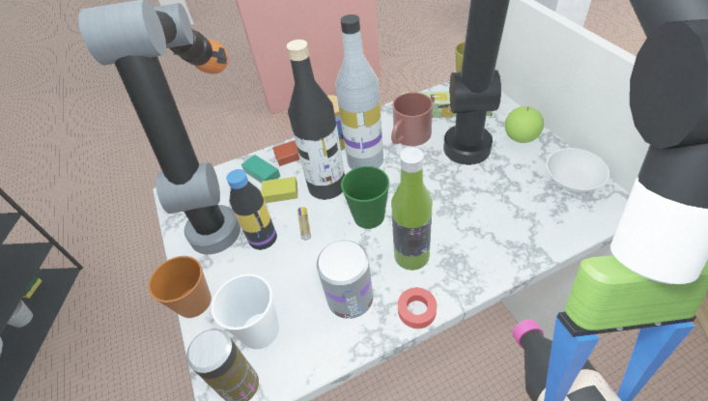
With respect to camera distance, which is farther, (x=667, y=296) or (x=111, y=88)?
(x=111, y=88)

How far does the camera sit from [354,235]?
30.43 inches

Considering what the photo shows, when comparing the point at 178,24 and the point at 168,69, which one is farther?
the point at 168,69

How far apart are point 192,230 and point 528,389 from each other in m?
0.589

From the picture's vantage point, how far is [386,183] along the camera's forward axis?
0.737m

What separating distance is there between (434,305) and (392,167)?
32.0 centimetres

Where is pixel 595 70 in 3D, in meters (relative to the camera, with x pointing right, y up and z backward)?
(0.418, 0.225, -0.737)

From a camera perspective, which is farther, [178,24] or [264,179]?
[264,179]

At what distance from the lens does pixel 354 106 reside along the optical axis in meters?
0.750

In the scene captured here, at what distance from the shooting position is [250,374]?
58.3 cm

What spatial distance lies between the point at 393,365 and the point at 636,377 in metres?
1.033

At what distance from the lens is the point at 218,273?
74.9 cm

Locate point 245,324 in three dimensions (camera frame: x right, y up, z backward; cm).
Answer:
(-16.6, -19.1, -67.8)

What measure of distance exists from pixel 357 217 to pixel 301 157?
146 millimetres

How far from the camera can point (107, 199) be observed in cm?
193.8

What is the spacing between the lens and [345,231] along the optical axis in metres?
0.781

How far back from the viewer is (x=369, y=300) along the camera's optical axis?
2.164 ft
